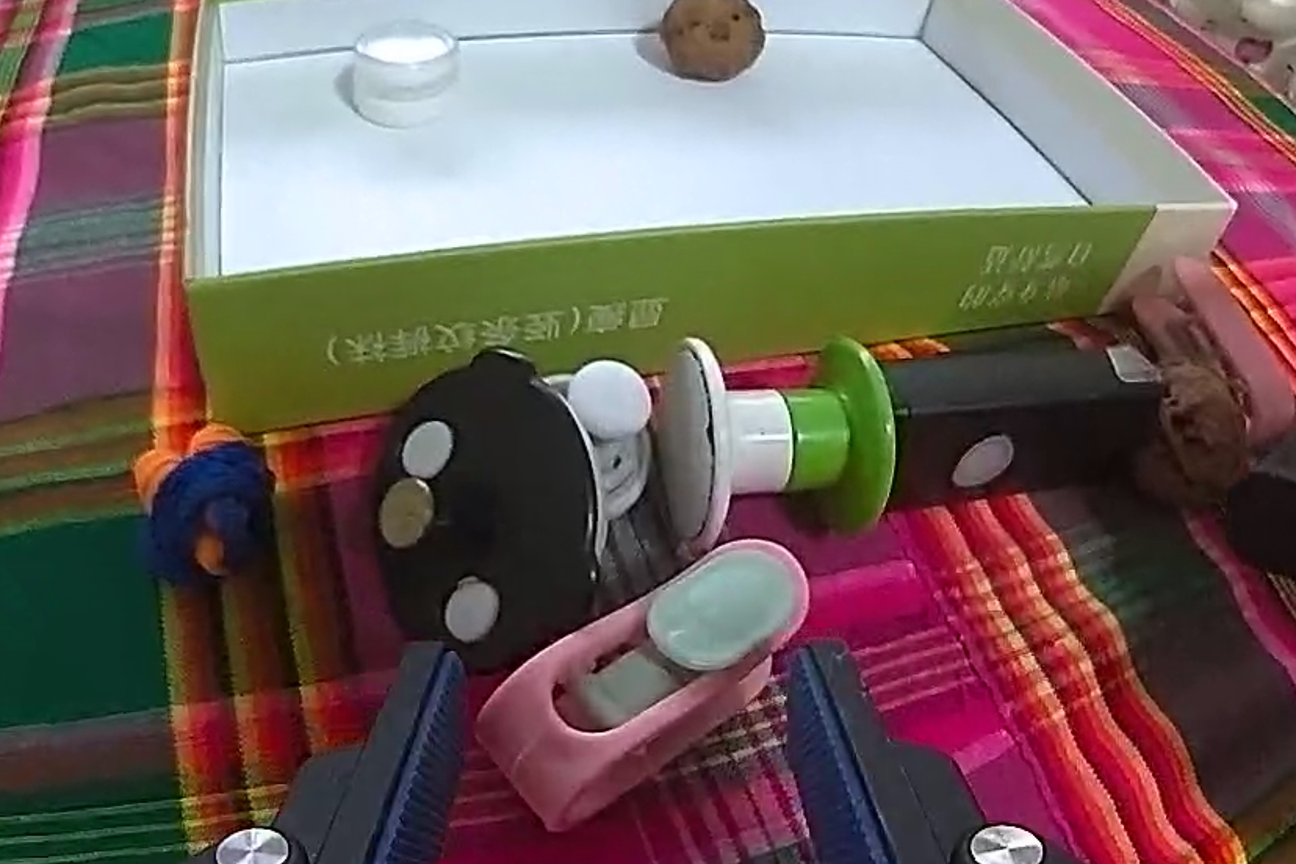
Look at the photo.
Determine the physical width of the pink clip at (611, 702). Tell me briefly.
The span of the pink clip at (611, 702) from edge to edge is 2.0 centimetres.
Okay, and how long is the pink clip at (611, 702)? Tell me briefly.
In real life, the pink clip at (611, 702) is about 4.9 centimetres long.
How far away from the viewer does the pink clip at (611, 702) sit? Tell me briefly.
In this image, the depth of the pink clip at (611, 702) is roughly 12.2 centimetres.
